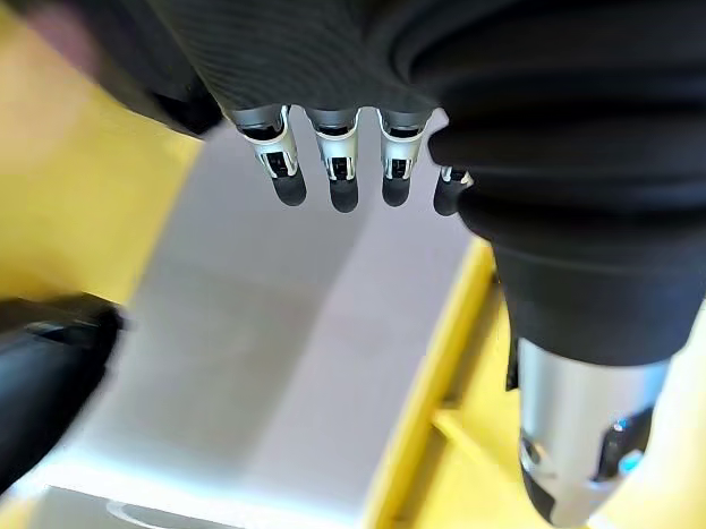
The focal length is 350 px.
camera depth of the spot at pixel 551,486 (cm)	7.8
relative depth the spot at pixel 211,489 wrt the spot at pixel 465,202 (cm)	54.2
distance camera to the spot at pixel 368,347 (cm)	68.9
